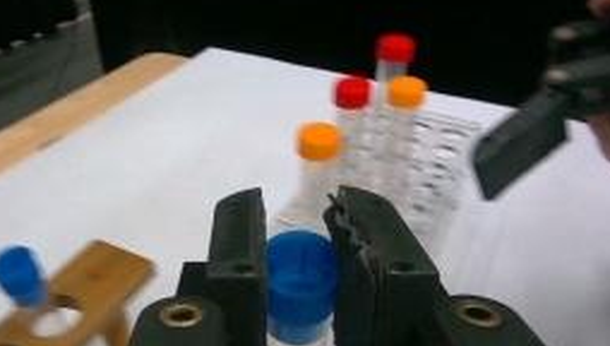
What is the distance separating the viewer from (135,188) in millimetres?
417

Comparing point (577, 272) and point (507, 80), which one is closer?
point (577, 272)

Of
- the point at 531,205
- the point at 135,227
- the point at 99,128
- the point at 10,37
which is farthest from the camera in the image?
the point at 10,37

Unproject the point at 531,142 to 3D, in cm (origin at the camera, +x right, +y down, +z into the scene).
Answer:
(8.3, -1.1, 20.3)

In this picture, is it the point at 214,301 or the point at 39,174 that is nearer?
the point at 214,301

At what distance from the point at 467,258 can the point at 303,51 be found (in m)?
0.911

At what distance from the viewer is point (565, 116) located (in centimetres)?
20.3

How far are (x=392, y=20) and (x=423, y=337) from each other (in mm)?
1041

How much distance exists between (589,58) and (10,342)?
0.799ft

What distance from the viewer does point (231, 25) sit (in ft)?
4.275

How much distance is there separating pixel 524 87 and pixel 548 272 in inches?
27.05

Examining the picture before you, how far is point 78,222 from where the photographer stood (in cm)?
37.9

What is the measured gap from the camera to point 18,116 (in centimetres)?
177.2

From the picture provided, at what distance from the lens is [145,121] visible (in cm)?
51.1

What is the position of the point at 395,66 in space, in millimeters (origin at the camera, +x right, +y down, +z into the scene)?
(56, -68, 349)

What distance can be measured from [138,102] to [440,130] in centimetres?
32.1

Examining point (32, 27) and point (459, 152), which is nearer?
point (459, 152)

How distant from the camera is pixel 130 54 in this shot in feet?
4.939

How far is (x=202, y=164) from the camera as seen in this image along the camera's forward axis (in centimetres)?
45.0

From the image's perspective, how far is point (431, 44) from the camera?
3.392 feet

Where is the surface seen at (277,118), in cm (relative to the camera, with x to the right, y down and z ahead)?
(-2.8, -5.3, 52.2)

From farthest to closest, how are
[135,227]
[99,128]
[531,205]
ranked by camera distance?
[99,128] → [531,205] → [135,227]

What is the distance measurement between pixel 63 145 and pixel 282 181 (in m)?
0.210
